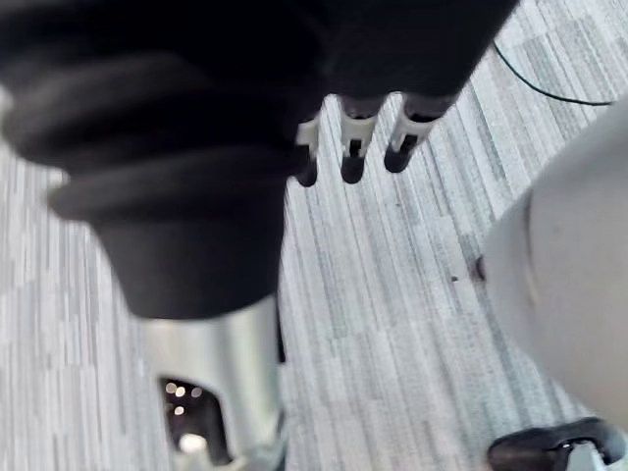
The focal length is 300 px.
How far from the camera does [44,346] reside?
120.3 centimetres

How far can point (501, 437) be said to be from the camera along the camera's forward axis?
1.573ft

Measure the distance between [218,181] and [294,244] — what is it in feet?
2.093

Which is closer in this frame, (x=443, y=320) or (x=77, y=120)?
(x=77, y=120)

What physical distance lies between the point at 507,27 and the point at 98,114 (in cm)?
78.0

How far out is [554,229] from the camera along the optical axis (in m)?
0.216

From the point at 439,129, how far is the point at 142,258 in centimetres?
65.0

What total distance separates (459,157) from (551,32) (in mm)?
277

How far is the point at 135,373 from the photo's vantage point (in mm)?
895

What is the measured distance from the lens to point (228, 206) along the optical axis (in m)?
0.052

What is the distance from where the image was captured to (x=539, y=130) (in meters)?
0.516

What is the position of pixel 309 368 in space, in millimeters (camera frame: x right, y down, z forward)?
(7, 259, 628)

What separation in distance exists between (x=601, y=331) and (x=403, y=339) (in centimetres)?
39.1

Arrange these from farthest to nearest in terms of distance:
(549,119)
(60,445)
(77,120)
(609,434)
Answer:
1. (60,445)
2. (549,119)
3. (609,434)
4. (77,120)

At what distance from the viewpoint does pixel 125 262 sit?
54 millimetres

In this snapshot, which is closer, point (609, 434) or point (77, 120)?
point (77, 120)

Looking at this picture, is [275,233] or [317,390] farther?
[317,390]

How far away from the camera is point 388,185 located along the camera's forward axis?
1.995 feet

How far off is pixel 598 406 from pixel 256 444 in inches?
11.14

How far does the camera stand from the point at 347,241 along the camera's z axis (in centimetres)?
62.8

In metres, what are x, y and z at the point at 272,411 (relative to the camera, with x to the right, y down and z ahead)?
(-0.007, 0.035, 0.062)

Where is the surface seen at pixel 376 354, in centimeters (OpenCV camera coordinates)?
(13.6, 20.9, 57.2)

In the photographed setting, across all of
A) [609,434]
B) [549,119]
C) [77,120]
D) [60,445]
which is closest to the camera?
[77,120]
